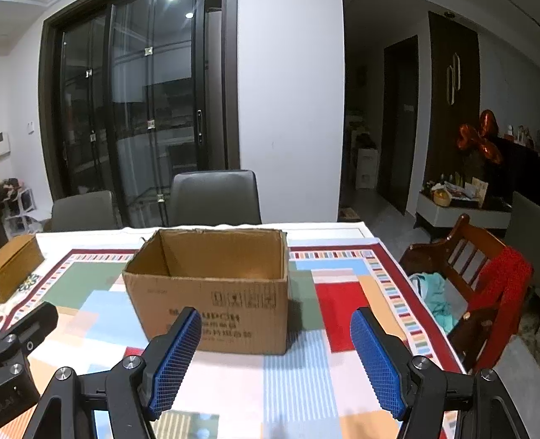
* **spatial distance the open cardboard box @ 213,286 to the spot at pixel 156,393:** 25 cm
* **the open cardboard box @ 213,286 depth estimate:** 30 cm
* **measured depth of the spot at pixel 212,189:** 104 cm
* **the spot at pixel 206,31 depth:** 123 cm
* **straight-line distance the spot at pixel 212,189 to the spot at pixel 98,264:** 55 cm
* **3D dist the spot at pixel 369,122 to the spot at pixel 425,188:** 169 cm
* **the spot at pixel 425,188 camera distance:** 219 cm
